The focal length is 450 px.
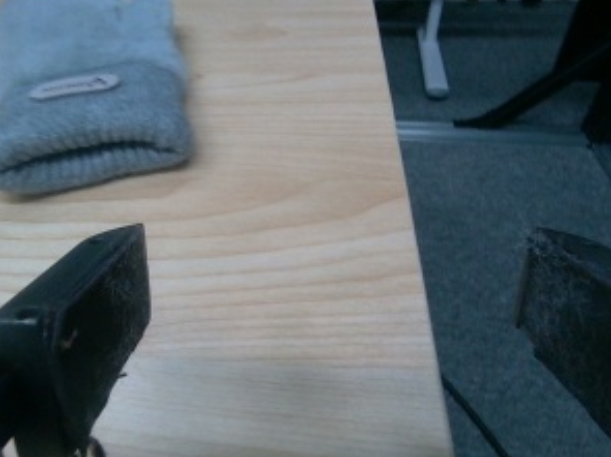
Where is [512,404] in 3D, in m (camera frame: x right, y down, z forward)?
(0.342, 0.292, 0.756)

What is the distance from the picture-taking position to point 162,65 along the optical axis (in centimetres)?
22.2

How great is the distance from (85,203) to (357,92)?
0.151 m

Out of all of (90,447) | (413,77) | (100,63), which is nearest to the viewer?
(90,447)

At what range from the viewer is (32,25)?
0.241 meters

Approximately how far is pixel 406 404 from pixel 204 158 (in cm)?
13.7

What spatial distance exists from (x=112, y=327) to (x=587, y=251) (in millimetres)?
83

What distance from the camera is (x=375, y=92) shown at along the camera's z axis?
250mm

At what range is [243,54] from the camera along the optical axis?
284mm

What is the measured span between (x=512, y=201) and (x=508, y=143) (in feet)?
0.807

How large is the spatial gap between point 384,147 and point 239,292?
0.103 metres

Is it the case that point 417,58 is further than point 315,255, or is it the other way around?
point 417,58

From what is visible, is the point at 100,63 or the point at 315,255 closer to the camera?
the point at 315,255

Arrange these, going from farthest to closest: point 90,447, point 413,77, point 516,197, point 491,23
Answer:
point 491,23, point 413,77, point 516,197, point 90,447

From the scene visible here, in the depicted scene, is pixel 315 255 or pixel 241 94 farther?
pixel 241 94

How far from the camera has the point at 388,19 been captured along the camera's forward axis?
1877 millimetres

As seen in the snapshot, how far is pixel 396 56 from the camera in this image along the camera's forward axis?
164.3 centimetres

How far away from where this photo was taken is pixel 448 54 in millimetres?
1662

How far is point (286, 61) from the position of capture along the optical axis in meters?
0.277

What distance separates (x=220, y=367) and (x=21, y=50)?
0.659ft

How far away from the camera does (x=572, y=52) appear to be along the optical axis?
46.63 inches

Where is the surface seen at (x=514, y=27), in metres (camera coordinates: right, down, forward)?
(0.840, -0.809, 1.837)

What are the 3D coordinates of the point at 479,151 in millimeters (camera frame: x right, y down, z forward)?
(471, -208, 1240)
